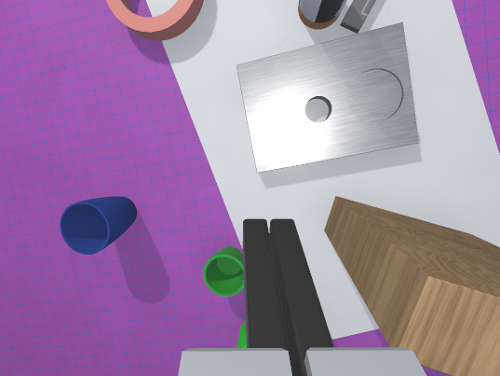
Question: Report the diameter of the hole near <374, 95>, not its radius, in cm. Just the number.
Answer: 5

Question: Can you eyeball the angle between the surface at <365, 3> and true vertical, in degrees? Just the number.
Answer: 90

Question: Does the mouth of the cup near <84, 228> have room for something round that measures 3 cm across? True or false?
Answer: True

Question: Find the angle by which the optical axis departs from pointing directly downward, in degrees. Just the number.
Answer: 11

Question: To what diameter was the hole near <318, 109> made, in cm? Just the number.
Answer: 3

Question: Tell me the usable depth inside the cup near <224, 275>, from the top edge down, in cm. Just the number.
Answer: 3

